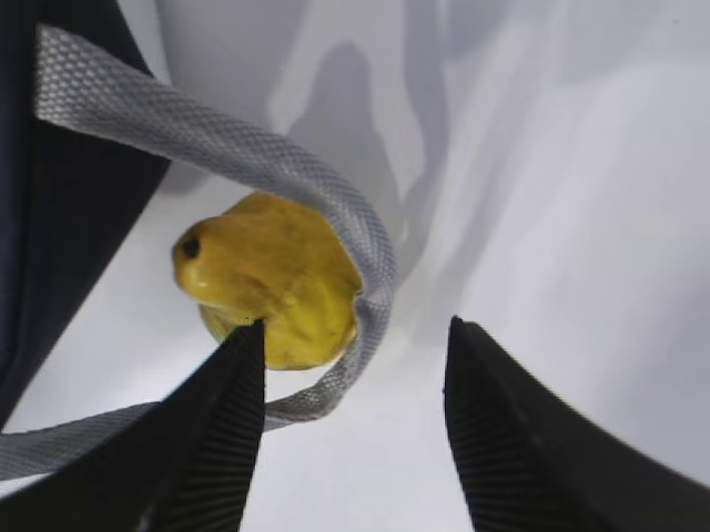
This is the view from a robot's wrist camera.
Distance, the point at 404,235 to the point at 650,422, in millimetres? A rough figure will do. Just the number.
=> 118
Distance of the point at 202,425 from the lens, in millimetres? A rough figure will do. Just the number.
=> 79
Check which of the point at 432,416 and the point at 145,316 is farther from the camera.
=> point at 145,316
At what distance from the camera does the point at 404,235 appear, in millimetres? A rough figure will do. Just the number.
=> 239
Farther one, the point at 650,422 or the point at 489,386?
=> point at 650,422
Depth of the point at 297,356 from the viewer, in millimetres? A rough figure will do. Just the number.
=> 193
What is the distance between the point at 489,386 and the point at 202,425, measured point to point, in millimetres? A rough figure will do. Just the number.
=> 46
